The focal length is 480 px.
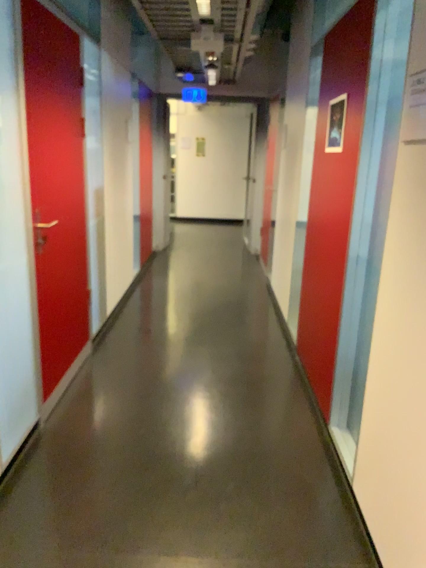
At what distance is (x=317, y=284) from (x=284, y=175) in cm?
192

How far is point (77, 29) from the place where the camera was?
9.06 feet

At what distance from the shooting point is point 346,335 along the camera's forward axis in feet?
7.77

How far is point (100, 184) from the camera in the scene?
3.47 metres

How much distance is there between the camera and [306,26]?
4.05 metres

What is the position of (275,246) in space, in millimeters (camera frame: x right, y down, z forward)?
(630, -315, 4789)

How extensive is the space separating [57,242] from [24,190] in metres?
0.65

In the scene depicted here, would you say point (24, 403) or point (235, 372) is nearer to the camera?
point (24, 403)

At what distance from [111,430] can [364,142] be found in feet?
6.20

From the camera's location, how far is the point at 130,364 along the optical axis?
3309 mm

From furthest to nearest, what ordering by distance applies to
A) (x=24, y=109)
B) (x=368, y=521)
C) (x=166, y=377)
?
(x=166, y=377), (x=24, y=109), (x=368, y=521)

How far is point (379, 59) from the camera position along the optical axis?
6.86 feet

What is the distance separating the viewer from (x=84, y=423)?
8.37ft

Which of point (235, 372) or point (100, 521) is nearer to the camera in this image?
point (100, 521)

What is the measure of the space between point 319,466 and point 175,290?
2923 mm

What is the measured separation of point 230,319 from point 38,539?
2646 mm

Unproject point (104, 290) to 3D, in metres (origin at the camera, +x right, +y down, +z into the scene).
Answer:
(-0.87, 0.10, 3.88)

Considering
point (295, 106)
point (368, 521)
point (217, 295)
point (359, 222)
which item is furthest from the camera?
point (217, 295)

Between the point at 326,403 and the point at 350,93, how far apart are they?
1.66 m

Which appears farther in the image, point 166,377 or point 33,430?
point 166,377

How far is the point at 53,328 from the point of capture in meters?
2.61

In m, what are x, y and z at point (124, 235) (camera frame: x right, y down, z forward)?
(-0.82, -0.40, 4.47)

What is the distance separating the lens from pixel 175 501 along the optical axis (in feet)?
6.64
